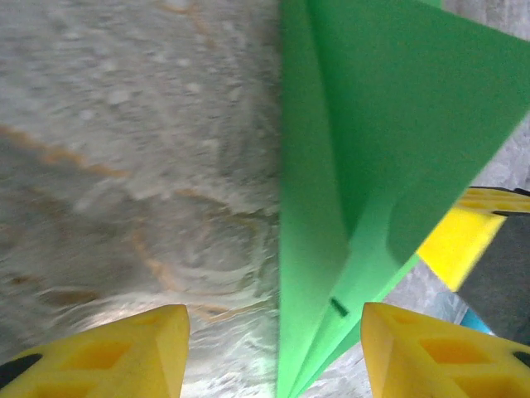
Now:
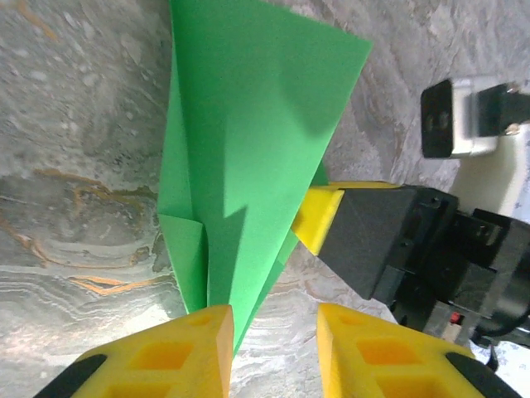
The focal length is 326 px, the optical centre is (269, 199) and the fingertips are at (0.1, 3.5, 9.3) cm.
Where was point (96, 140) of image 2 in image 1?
[229, 159]
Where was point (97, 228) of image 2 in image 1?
[216, 252]
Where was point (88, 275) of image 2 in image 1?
[202, 302]
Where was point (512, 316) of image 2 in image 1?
out of view
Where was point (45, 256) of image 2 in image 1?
[170, 282]
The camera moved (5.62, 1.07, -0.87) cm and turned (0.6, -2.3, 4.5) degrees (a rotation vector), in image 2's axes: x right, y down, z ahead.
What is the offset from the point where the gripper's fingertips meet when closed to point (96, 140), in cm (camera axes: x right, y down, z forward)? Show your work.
Same point in image 1: (229, 159)
Lens distortion: small
With the camera's turn undone = (229, 159) rotated by (-0.6, 2.3, -4.5) degrees = (239, 165)
Disparity in x = 239 − 96 = 143 px
Pixels from centre = 239 − 269 = -30 px
Depth = (focal length × move right − pixels from centre × move ahead) ÷ disparity = (326 × 5.62 − (-30) × (-0.87)) ÷ 143 = (1832.12 − 26.1) ÷ 143 = 1806.02 ÷ 143 = 12.6 cm
Right of the camera = (x − centre x) × depth ÷ focal length = (96 − 269) × 12.6 ÷ 326 = -6.7 cm
Down from the camera = (y − centre y) × depth ÷ focal length = (140 − 199) × 12.6 ÷ 326 = -2.3 cm
Offset = (right, down, depth) − fingertips = (-6.7, -2.3, 12.6) − (0.1, 3.5, 9.3) = (-6.8, -5.8, 3.3) cm
Would the fingertips close on that exact spot? no
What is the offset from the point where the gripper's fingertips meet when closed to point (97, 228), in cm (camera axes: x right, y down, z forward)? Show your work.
Same point in image 1: (216, 252)
Lens distortion: small
With the camera's turn undone = (216, 252) rotated by (-0.6, 2.3, -4.5) degrees = (234, 259)
Disparity in x = 234 − 97 = 137 px
Pixels from centre = 234 − 269 = -35 px
Depth = (focal length × move right − pixels from centre × move ahead) ÷ disparity = (326 × 5.62 − (-35) × (-0.87)) ÷ 137 = (1832.12 − 30.45) ÷ 137 = 1801.67 ÷ 137 = 13.2 cm
Right of the camera = (x − centre x) × depth ÷ focal length = (97 − 269) × 13.2 ÷ 326 = -7.0 cm
Down from the camera = (y − centre y) × depth ÷ focal length = (228 − 199) × 13.2 ÷ 326 = 1.2 cm
Offset = (right, down, depth) − fingertips = (-7.0, 1.2, 13.2) − (0.1, 3.5, 9.3) = (-7.1, -2.3, 3.9) cm
Would the fingertips close on that exact spot? no
